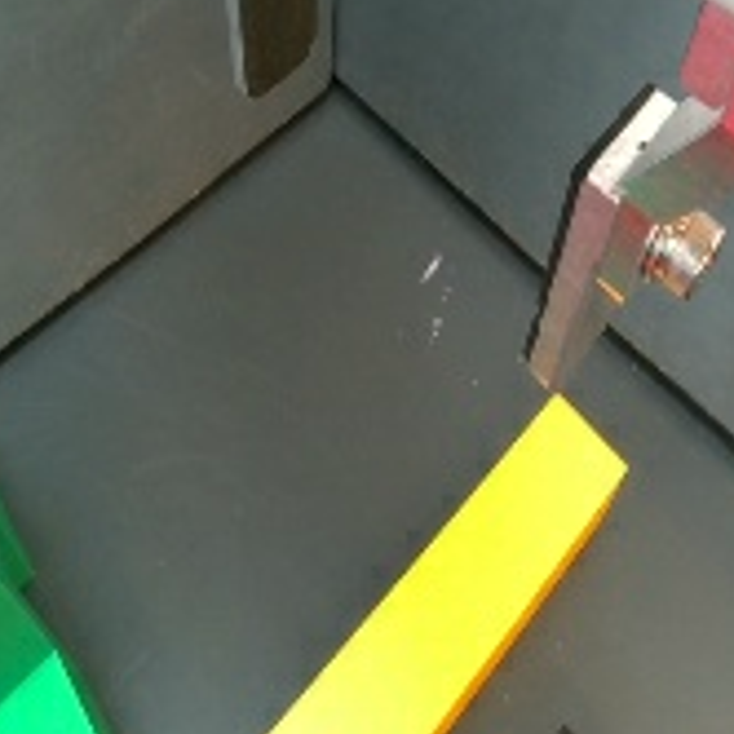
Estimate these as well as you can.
### The board at (400,656) — depth?
A: 403 millimetres
B: 251 millimetres
B

### distance from camera to the spot at pixel (466,285)?
A: 373 millimetres
B: 238 millimetres
A

### What depth does the camera see the spot at pixel (50,546) at?
A: 159 millimetres
B: 306 millimetres
C: 82 millimetres
B

